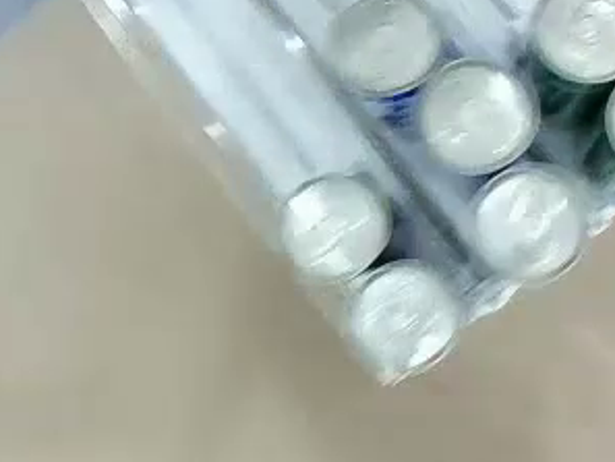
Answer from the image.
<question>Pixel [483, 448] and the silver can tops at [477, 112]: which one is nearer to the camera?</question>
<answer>the silver can tops at [477, 112]</answer>
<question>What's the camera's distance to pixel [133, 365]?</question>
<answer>about 50.6 cm</answer>
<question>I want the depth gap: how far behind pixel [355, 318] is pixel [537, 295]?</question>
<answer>about 9.9 cm</answer>
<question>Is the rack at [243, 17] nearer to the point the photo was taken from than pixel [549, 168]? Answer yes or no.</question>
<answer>no</answer>
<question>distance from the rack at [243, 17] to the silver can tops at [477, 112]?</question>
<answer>about 22.5 cm</answer>
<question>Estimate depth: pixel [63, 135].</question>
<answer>about 52.1 cm</answer>
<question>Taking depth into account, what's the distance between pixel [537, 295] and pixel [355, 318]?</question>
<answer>about 15.6 cm</answer>
